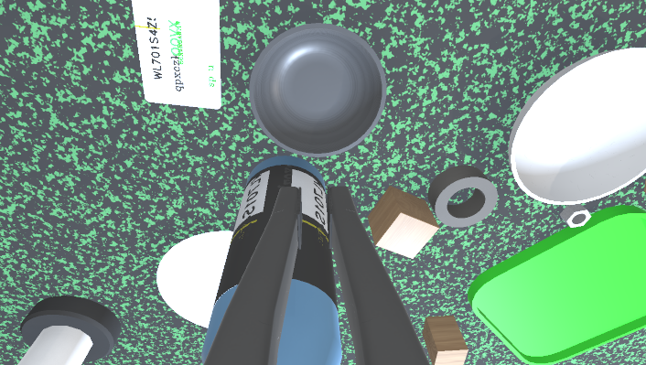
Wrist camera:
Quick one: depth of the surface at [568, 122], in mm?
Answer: 263mm
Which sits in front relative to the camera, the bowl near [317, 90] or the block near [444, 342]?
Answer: the bowl
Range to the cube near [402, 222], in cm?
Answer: 26.6cm
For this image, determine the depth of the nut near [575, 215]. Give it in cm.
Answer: 30.9cm
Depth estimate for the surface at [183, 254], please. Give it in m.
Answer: 0.308m
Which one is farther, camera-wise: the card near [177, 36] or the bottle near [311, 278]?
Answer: the card
